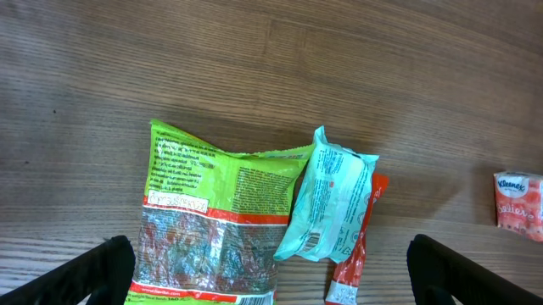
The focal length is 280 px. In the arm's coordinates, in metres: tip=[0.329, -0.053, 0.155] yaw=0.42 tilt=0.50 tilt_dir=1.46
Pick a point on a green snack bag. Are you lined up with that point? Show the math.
Green snack bag: at (217, 198)
Going straight down, the gripper lands at: (227, 187)
Error right in the picture ≈ -0.008 m
Error up in the picture ≈ -0.010 m
Picture right, in the arm's axes = (cos(yaw), sin(yaw)) = (cos(0.42), sin(0.42)) = (0.913, 0.408)
Picture up, in the arm's axes = (-sin(yaw), cos(yaw)) = (-0.408, 0.913)
Move = error right · picture right + error up · picture up = -0.008 · (0.913, 0.408) + (-0.010) · (-0.408, 0.913) = (-0.003, -0.012) m
Target = tip + move = (0.329, -0.053) + (-0.003, -0.012) = (0.326, -0.065) m
Distance to move = √((-0.003)² + (-0.012)²) = 0.012 m
Lined up (within 0.02 m)? 0.012 < 0.02, so yes
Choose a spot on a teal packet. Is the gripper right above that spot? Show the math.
Teal packet: at (321, 236)
Going straight down, the gripper lands at: (227, 187)
Error right in the picture ≈ 0.083 m
Error up in the picture ≈ -0.046 m
Picture right, in the arm's axes = (cos(yaw), sin(yaw)) = (cos(0.42), sin(0.42)) = (0.913, 0.408)
Picture up, in the arm's axes = (-sin(yaw), cos(yaw)) = (-0.408, 0.913)
Move = error right · picture right + error up · picture up = 0.083 · (0.913, 0.408) + (-0.046) · (-0.408, 0.913) = (0.095, -0.008) m
Target = tip + move = (0.329, -0.053) + (0.095, -0.008) = (0.424, -0.061) m
Distance to move = √(0.095² + (-0.008)²) = 0.095 m
Lined up (within 0.02 m)? 0.095 ≥ 0.02, so no
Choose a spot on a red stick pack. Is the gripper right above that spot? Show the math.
Red stick pack: at (348, 274)
Going straight down, the gripper lands at: (227, 187)
Error right in the picture ≈ 0.126 m
Error up in the picture ≈ -0.097 m
Picture right, in the arm's axes = (cos(yaw), sin(yaw)) = (cos(0.42), sin(0.42)) = (0.913, 0.408)
Picture up, in the arm's axes = (-sin(yaw), cos(yaw)) = (-0.408, 0.913)
Move = error right · picture right + error up · picture up = 0.126 · (0.913, 0.408) + (-0.097) · (-0.408, 0.913) = (0.155, -0.037) m
Target = tip + move = (0.329, -0.053) + (0.155, -0.037) = (0.484, -0.090) m
Distance to move = √(0.155² + (-0.037)²) = 0.159 m
Lined up (within 0.02 m)? 0.159 ≥ 0.02, so no
